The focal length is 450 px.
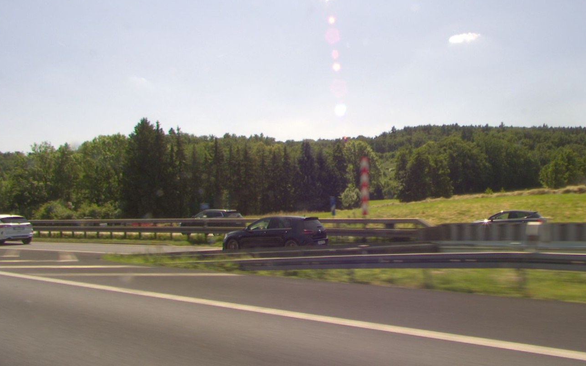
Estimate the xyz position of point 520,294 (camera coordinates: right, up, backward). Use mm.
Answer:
(4325, -2028, -7930)

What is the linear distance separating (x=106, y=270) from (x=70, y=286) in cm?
316

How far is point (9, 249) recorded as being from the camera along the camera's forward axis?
21.5 metres

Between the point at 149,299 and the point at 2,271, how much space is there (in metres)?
7.13

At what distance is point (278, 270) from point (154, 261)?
524cm

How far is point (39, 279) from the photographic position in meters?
11.4

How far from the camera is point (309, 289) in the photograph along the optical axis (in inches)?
356

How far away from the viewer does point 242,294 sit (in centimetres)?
867

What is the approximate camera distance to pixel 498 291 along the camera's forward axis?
8.27 metres

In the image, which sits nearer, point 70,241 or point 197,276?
point 197,276

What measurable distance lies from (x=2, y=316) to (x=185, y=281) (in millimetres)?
3789

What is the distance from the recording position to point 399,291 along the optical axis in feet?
28.0

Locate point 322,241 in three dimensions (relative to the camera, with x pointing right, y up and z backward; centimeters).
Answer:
(104, -191, -1506)

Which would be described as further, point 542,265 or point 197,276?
point 197,276

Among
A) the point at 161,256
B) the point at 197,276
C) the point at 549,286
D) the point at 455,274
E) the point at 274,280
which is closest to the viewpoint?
the point at 549,286

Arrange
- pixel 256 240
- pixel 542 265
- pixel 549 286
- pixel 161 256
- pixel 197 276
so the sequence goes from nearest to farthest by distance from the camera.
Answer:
1. pixel 542 265
2. pixel 549 286
3. pixel 197 276
4. pixel 161 256
5. pixel 256 240

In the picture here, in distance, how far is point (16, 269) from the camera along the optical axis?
1369 centimetres

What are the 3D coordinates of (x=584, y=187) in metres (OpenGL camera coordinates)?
(27.44, -0.36, -38.97)

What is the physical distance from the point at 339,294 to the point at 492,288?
10.3 ft

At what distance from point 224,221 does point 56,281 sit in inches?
492

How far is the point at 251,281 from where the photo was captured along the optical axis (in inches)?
405

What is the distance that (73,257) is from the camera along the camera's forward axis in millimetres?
17117

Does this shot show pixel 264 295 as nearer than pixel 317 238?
Yes
